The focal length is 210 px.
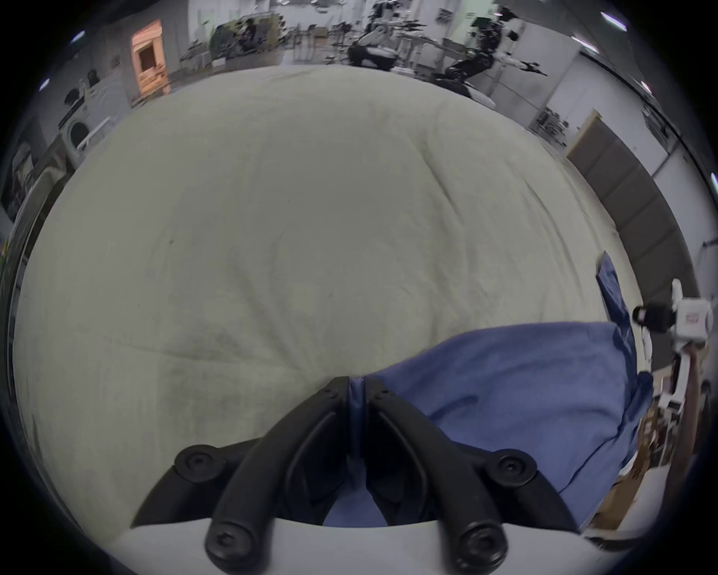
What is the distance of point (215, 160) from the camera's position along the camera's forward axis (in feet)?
0.497

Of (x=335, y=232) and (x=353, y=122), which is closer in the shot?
(x=335, y=232)

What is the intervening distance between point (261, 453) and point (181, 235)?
0.149 m

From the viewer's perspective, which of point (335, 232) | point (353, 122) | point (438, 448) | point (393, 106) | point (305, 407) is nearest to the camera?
point (438, 448)

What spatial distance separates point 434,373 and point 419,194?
140 mm

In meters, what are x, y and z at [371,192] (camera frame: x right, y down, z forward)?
(0.010, -0.076, 0.157)

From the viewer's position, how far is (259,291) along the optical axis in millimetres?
112

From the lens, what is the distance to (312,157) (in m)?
0.166

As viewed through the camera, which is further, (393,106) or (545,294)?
(393,106)

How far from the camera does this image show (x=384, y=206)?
0.153 m

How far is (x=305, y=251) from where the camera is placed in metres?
0.126

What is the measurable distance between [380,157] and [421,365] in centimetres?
18.6

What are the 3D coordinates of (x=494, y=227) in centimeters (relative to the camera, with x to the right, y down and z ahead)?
(13.1, -5.9, 17.2)

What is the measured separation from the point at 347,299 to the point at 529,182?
0.369 meters

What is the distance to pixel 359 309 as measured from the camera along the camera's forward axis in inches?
4.61

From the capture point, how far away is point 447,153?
0.707ft

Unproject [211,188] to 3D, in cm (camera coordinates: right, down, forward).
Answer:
(-12.3, -8.3, 13.6)

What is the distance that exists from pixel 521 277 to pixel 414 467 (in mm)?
176

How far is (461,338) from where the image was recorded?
0.397ft

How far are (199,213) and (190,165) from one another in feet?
0.285

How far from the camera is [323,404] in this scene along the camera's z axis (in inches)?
3.06

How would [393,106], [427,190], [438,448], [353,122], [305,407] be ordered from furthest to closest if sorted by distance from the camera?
[393,106] → [353,122] → [427,190] → [305,407] → [438,448]

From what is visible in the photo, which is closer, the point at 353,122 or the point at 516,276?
the point at 516,276
